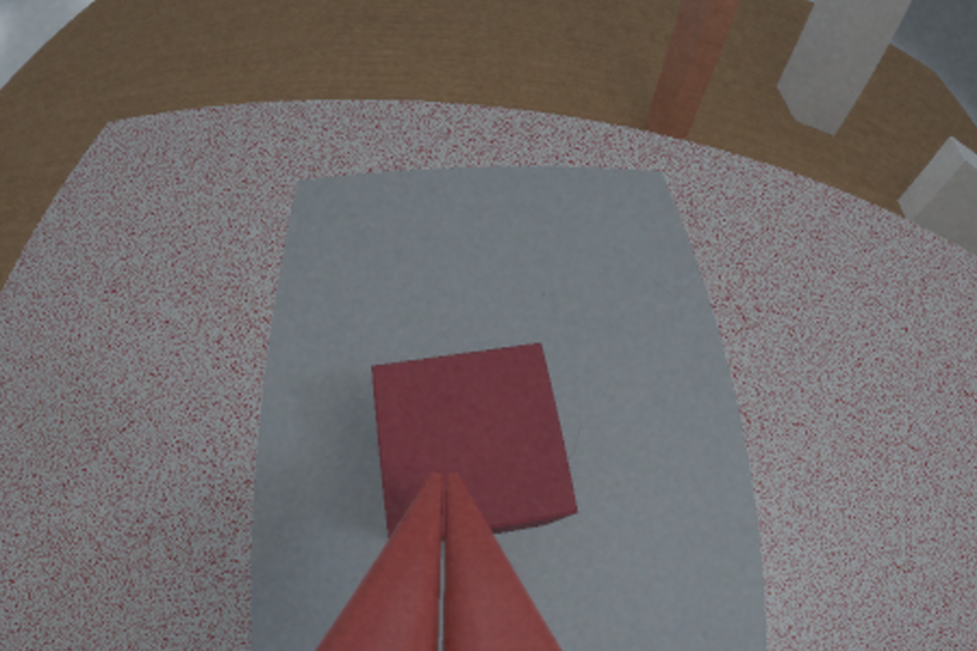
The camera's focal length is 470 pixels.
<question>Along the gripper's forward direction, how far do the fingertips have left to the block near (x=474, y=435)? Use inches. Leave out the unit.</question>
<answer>1.2</answer>
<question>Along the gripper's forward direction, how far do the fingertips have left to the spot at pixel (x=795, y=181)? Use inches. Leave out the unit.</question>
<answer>8.8</answer>
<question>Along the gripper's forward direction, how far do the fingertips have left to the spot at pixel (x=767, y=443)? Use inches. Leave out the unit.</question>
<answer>3.0</answer>
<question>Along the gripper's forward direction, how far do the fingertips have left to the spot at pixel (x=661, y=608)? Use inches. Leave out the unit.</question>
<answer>0.8</answer>
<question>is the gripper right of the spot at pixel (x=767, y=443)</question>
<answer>no</answer>
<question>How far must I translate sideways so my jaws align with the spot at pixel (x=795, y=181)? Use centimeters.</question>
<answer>right: 28.4</answer>
